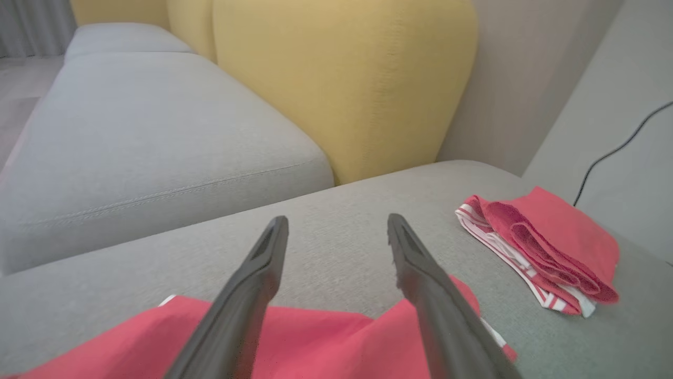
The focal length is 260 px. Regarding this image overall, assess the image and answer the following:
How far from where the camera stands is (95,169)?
381 mm

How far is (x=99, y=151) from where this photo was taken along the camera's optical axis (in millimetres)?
410

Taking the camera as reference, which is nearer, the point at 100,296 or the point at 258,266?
the point at 258,266

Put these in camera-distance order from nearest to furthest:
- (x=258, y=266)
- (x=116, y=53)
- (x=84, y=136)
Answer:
(x=258, y=266) < (x=84, y=136) < (x=116, y=53)

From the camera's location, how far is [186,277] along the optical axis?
0.236 meters

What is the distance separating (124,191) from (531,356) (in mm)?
528

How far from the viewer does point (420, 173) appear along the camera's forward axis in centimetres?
49.8

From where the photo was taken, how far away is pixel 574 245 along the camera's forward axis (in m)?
0.288

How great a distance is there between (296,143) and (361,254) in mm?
356

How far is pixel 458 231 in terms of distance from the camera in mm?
332

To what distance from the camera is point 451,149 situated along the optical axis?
2.364 feet

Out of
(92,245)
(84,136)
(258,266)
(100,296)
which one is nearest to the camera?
(258,266)

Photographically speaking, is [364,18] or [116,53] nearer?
[364,18]

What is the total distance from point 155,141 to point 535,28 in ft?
2.547

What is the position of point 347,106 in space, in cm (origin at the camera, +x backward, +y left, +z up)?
(-54.5, -2.4, 20.1)

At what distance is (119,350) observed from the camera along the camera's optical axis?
0.117 meters

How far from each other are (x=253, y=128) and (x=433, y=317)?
1.859 feet

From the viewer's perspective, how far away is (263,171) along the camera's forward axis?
482 millimetres

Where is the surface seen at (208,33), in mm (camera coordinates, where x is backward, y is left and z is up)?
(-1214, 619, 809)

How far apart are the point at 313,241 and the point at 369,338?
14.5cm

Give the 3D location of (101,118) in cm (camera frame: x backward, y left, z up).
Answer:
(-49.2, 46.8, 16.4)

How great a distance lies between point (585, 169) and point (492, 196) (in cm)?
42.9
